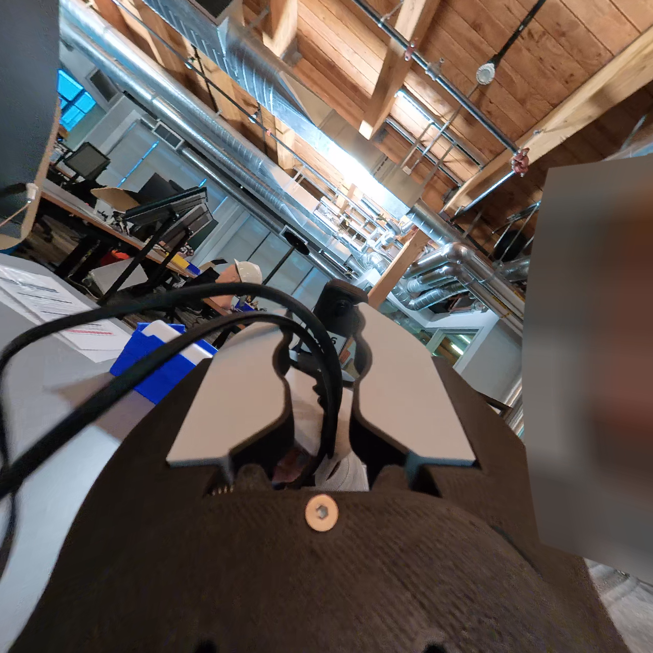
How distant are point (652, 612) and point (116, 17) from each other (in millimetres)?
7943

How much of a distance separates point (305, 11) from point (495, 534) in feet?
13.109

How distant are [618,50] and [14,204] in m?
2.907

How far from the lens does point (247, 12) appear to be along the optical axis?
298.0 centimetres

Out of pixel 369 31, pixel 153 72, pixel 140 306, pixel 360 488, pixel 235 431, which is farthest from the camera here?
pixel 153 72

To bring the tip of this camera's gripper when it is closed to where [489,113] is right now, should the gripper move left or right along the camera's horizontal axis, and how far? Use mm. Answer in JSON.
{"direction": "right", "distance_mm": 1394}

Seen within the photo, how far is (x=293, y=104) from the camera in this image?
252.8 centimetres

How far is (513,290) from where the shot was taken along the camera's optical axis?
260.6 cm

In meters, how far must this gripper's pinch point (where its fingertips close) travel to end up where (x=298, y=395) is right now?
0.059

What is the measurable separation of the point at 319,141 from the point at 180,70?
4.145 m

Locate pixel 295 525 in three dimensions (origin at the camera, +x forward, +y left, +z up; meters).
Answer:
(0.049, 0.006, -0.035)

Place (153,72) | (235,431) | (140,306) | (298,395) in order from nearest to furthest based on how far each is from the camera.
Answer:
(235,431), (140,306), (298,395), (153,72)

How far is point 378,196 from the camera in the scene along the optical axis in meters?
2.833

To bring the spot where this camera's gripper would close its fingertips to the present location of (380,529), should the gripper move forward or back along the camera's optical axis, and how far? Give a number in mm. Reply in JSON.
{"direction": "back", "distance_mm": 96}

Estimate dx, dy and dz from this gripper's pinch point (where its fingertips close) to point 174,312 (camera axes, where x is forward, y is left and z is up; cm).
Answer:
(380.2, 218.1, 18.9)

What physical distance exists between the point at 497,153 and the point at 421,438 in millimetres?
3407

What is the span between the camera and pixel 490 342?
315.2 cm

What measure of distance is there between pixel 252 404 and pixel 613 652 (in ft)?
0.247

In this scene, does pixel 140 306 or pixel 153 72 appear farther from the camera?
pixel 153 72

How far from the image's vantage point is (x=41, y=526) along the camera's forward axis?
232 millimetres

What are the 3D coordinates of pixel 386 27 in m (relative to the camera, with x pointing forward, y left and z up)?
(1.748, -0.385, 1.910)

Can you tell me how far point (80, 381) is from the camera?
1.384 feet

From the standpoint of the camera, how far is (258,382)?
8.3cm

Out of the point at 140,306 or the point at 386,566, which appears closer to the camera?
the point at 386,566

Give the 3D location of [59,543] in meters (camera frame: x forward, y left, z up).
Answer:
(0.229, 0.224, -0.182)

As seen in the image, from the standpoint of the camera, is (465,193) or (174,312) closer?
(465,193)

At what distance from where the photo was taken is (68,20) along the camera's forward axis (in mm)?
4783
